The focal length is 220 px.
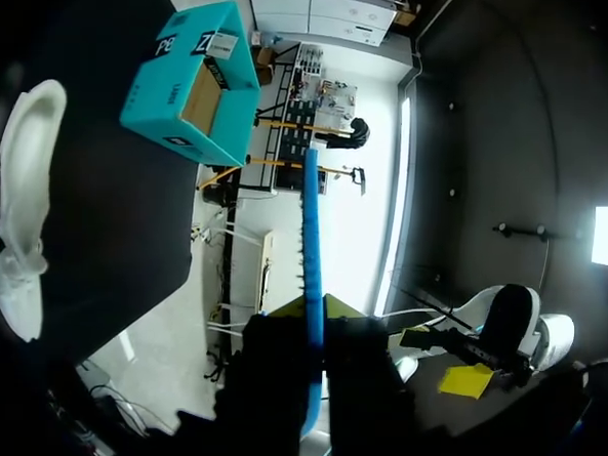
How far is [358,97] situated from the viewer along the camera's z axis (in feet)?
9.655

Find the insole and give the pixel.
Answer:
(312, 224)

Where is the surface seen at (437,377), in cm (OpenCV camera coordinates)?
(205.8, 242.9, 231.5)

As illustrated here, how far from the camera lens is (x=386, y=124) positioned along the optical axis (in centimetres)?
298.8

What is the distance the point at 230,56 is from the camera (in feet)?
1.378

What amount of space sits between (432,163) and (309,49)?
8.755 feet

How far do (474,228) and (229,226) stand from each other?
3.566 m

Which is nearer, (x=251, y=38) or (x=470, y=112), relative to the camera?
(x=251, y=38)

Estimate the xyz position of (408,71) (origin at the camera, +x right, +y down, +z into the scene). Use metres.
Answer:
(1.703, -2.585, 2.555)

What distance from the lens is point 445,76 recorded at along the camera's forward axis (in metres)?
2.451

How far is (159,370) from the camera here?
4.231 feet

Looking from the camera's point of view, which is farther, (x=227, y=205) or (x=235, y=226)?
(x=235, y=226)

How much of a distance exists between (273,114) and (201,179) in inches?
60.04

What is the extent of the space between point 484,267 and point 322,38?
3.958m

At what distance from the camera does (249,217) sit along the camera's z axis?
122.66 inches

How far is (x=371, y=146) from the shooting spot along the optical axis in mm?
2991

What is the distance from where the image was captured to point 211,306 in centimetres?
274.1
